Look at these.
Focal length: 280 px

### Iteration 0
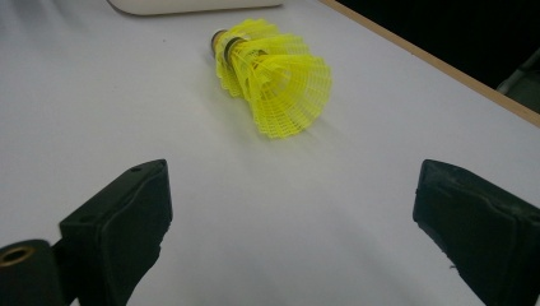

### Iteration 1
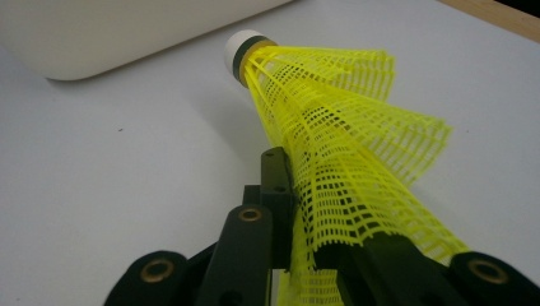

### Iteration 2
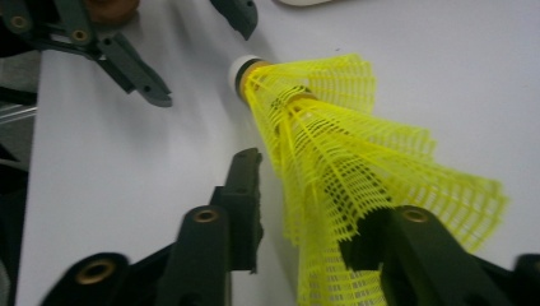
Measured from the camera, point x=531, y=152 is 5.8 in away.
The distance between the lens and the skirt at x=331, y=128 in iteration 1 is 3.0 in.
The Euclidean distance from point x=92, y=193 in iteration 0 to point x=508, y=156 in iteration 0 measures 13.2 in.
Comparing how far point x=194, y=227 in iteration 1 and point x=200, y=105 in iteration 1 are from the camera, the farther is point x=200, y=105 in iteration 1.
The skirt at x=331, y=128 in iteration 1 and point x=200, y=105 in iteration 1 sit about 4.6 in from each other.
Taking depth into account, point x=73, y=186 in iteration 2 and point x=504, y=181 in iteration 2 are 8.9 in apart.
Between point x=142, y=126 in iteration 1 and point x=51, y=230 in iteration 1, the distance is 2.6 in.
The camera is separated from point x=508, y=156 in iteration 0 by 10.0 in.
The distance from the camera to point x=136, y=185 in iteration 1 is 5.5 in.
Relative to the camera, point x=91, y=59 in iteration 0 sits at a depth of 9.2 in.
